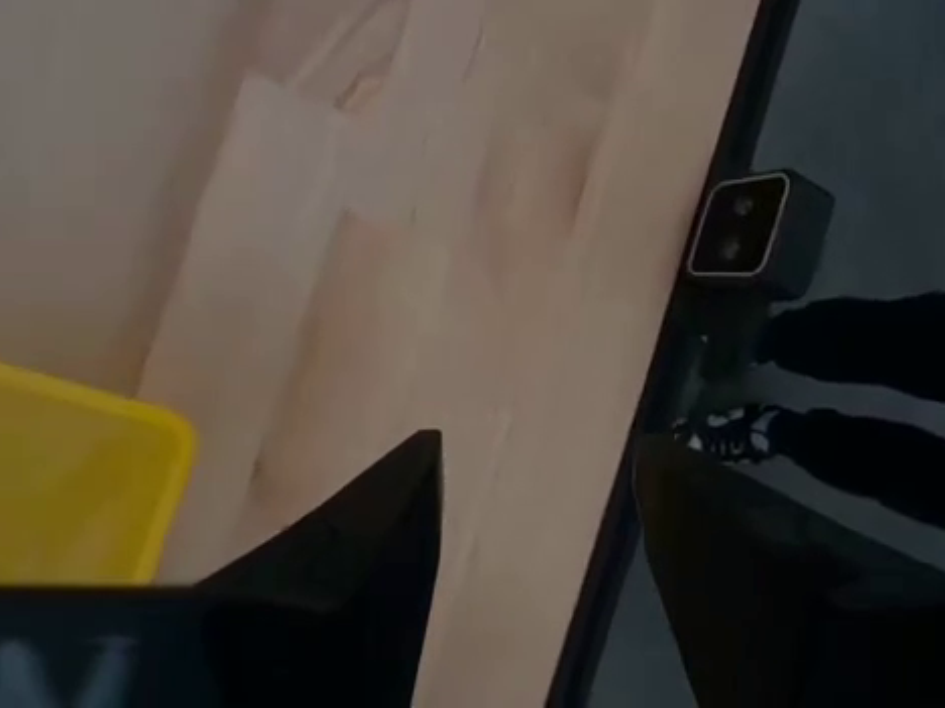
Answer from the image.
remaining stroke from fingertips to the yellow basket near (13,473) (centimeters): 9
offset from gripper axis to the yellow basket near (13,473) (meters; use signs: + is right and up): [-0.17, -0.06]
